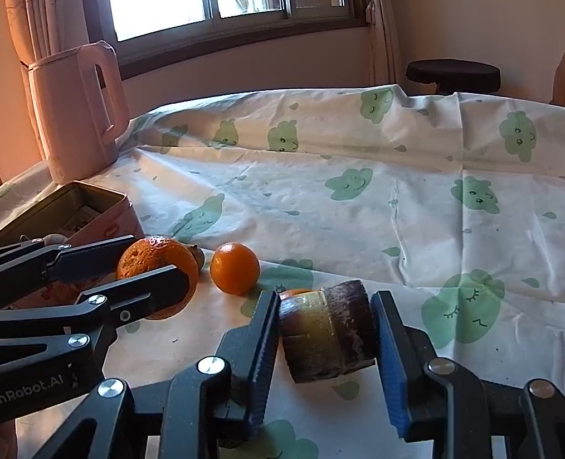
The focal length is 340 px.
In terms of depth, which comes first from the camera: point (342, 150) or the pink kettle at pixel (77, 112)? point (342, 150)
Less than 67 centimeters between the lens and the tin at pixel (110, 212)? yes
From the camera's point of view, is point (44, 210) or point (268, 49) farther away? point (268, 49)
What's the depth to point (274, 9) in centimetres? 161 centimeters
Can you tell me which is farther away, point (169, 391) or point (179, 151)? point (179, 151)
Say the depth of point (145, 396). Use centimetres. 8 centimeters
Let me check the distance from the pink kettle at pixel (77, 112) to the tin at pixel (110, 212). Use centimetres. 31 centimeters
Kindly provide the distance between point (169, 391) and point (44, 210). Use centimetres. 38 centimeters
